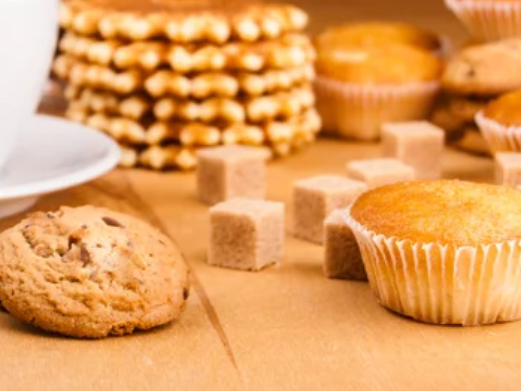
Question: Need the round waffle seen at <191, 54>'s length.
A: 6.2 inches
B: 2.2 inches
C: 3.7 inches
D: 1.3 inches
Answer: C: 3.7 inches

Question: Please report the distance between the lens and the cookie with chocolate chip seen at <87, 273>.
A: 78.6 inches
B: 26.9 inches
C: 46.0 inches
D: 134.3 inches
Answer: B: 26.9 inches

